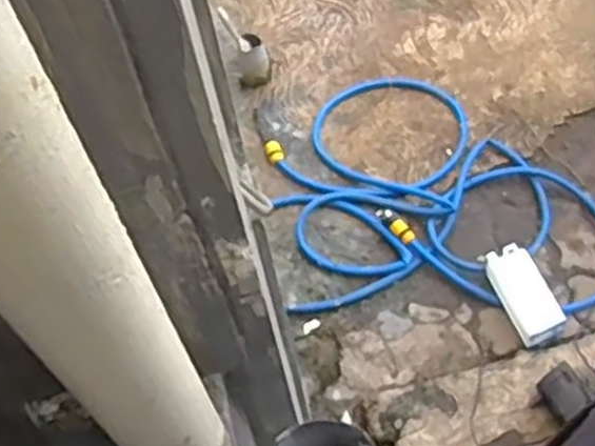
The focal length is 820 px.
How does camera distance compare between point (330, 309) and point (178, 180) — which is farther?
point (330, 309)

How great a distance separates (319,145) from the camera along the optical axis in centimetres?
197.9

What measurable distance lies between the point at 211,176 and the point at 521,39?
1.72m

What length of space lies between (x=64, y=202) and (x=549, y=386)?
132.7 cm

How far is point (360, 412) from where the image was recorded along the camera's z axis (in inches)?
63.87

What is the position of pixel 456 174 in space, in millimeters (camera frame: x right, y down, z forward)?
(375, -116, 1902)

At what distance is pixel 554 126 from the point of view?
1965mm

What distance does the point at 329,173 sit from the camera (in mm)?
1921

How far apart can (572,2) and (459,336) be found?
3.329 feet

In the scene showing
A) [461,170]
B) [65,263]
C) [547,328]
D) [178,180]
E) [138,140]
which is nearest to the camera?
[65,263]

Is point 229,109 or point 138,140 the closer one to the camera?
point 138,140

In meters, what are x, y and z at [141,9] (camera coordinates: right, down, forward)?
(-0.078, -0.109, 0.433)

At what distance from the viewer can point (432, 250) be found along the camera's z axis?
1.80 metres

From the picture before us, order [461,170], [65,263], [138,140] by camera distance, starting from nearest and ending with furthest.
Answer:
[65,263], [138,140], [461,170]

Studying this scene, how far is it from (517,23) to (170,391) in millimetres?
1793

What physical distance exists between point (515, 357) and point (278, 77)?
0.91 m

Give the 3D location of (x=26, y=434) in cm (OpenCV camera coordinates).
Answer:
(-21.6, 17.2, 71.6)

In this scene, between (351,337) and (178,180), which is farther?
(351,337)

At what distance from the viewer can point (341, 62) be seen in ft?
6.96

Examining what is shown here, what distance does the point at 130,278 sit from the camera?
0.47m

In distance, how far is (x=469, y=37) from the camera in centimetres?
211.5

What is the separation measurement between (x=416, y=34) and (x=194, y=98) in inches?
68.64

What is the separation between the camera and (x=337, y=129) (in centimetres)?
202.5
